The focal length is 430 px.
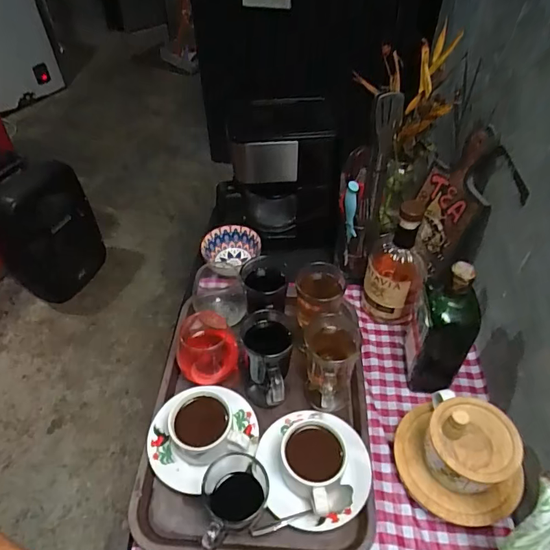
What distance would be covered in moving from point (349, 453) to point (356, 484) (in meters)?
0.038

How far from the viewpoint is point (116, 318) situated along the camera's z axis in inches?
61.44

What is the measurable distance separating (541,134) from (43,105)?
7.343ft

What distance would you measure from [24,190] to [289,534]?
1326mm

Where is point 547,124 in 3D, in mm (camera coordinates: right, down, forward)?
(333, -184, 531)

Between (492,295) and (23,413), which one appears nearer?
(492,295)

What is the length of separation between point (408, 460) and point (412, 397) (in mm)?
111

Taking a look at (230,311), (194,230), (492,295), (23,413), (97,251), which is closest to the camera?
(492,295)

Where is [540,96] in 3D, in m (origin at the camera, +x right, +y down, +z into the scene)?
(0.338, -0.227, 0.553)

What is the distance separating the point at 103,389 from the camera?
4.524 ft

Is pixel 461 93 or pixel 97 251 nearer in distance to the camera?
pixel 461 93

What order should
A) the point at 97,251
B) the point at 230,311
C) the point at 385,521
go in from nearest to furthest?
the point at 385,521 < the point at 230,311 < the point at 97,251

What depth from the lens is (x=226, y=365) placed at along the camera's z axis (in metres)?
0.650

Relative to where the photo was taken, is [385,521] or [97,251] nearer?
[385,521]

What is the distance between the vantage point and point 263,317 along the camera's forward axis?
59.7 cm

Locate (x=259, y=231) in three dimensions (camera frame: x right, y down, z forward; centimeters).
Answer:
(-3.0, -8.6, 85.8)

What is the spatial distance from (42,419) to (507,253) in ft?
4.386

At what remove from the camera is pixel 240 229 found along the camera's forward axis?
0.836 metres

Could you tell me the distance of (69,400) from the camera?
1354 mm

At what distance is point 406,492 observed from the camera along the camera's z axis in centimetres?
55.4

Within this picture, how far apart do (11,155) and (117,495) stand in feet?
3.469

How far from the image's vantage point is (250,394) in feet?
2.180

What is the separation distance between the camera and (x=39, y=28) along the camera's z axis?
1.717 meters
